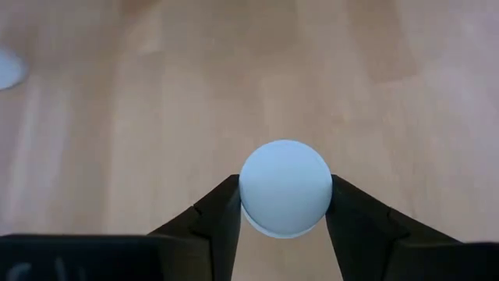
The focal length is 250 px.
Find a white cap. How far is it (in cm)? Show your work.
Pixel: (284, 176)
Opposite edges: (285, 140), (285, 237)
Apparent span = 237 - 140 = 97 px
Physical span ≈ 3.6 cm
Distance = focal length * physical span / apparent span = 250 * 3.6 / 97 = 9.3 cm
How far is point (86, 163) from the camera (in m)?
0.22
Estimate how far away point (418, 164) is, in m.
0.19
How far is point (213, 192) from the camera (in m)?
0.09
